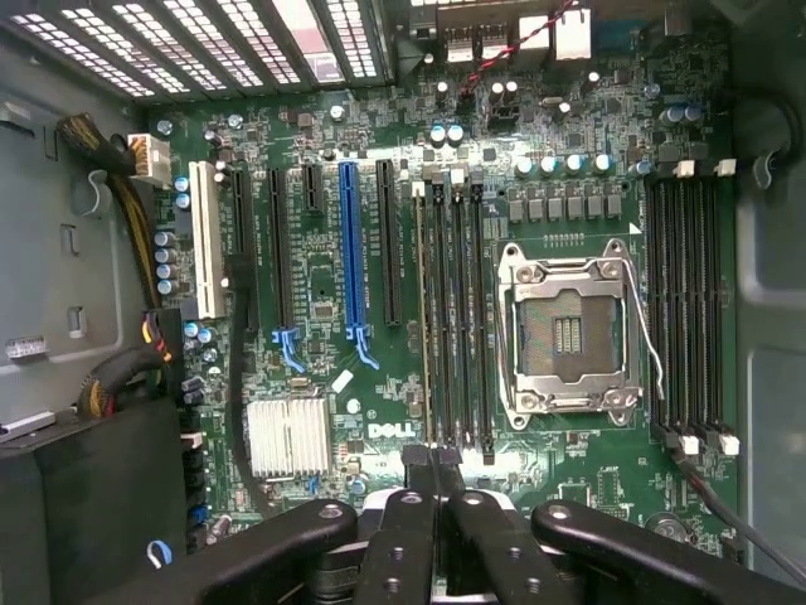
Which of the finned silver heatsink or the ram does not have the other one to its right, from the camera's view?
the ram
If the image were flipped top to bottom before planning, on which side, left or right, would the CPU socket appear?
right
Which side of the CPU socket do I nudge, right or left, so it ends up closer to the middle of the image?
right
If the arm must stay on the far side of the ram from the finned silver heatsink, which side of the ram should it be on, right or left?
right
